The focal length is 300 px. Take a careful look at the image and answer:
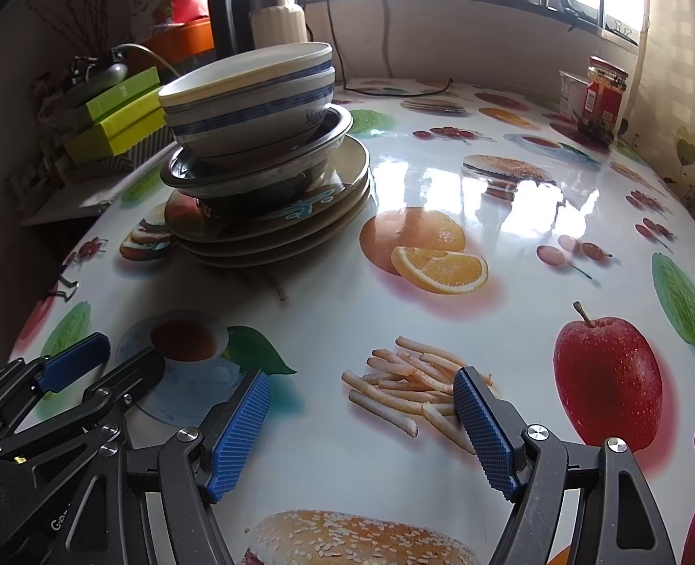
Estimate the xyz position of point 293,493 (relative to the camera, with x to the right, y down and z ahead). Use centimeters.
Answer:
(-2.2, 8.1, 9.4)

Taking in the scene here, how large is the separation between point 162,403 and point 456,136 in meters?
0.341

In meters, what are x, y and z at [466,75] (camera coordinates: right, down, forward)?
(0.242, -0.437, 0.481)

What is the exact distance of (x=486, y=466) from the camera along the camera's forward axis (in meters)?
0.074

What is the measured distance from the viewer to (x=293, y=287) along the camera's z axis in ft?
0.533

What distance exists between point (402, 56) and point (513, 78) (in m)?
0.239

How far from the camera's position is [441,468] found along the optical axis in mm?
95

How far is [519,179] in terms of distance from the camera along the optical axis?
218 millimetres

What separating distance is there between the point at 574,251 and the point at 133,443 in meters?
0.288

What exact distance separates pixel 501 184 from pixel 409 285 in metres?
0.137

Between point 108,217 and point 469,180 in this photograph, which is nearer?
point 469,180

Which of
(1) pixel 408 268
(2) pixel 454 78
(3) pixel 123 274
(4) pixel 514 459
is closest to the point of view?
(4) pixel 514 459

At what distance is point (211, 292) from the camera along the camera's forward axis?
0.549 ft

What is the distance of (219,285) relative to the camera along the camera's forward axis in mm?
170

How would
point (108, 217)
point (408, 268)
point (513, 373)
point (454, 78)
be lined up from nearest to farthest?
1. point (513, 373)
2. point (408, 268)
3. point (108, 217)
4. point (454, 78)

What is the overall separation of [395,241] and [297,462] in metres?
0.132

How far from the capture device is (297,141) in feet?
0.510

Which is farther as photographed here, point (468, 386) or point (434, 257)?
point (434, 257)

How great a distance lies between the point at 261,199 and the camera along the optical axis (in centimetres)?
15.4

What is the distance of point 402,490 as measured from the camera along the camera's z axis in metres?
0.092

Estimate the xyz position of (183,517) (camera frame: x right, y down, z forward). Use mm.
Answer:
(-36, 50, 42)

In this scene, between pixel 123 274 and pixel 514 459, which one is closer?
pixel 514 459

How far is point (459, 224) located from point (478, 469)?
0.145 m
